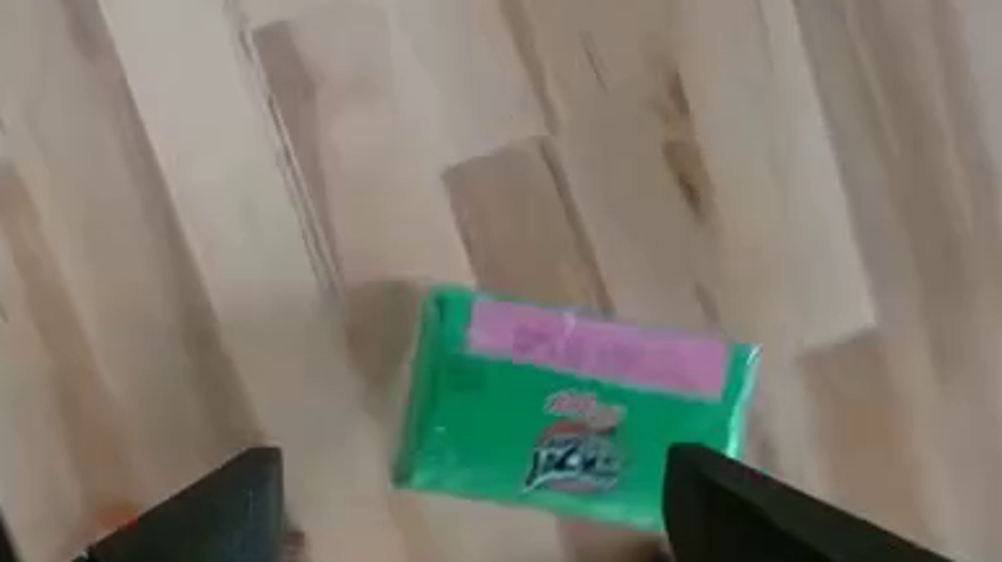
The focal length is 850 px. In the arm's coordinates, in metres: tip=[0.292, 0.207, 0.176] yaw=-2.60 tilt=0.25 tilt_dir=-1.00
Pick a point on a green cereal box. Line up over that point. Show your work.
Green cereal box: pixel (558, 394)
Going straight down, the gripper lands at: (459, 388)
Error right in the image: about 0.020 m
Error up in the image: about -0.002 m
Image right, in the arm's axes = (cos(yaw), sin(yaw)) = (cos(-2.60), sin(-2.60)) = (-0.857, -0.516)
Image up, in the arm's axes = (-sin(yaw), cos(yaw)) = (0.516, -0.857)
Move = error right * image right + error up * image up = 0.020 * (-0.857, -0.516) + (-0.002) * (0.516, -0.857) = (-0.018, -0.009) m
Goal = tip + move = (0.292, 0.207) + (-0.018, -0.009) = (0.274, 0.198) m
Distance to move = sqrt((-0.018)^2 + (-0.009)^2) = 0.02012 m
Lined up before the move (within 0.02 m)? 0.02012 >= 0.02, so no
